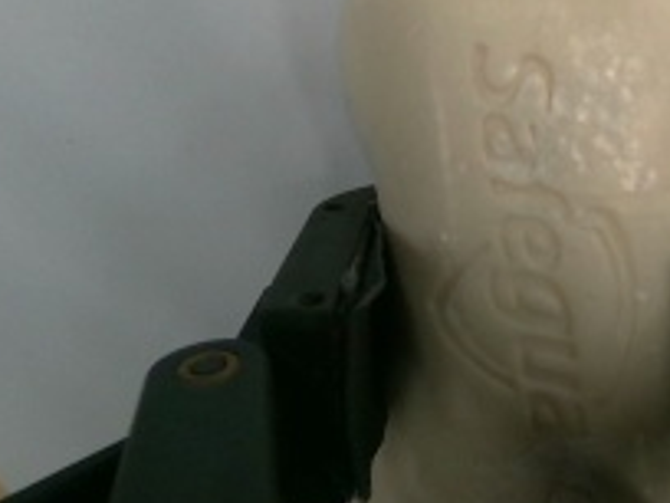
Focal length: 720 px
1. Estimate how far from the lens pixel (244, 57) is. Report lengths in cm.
about 11.4 centimetres
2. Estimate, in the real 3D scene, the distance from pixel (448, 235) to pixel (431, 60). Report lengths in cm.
about 1.7 centimetres
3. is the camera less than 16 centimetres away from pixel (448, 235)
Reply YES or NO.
YES
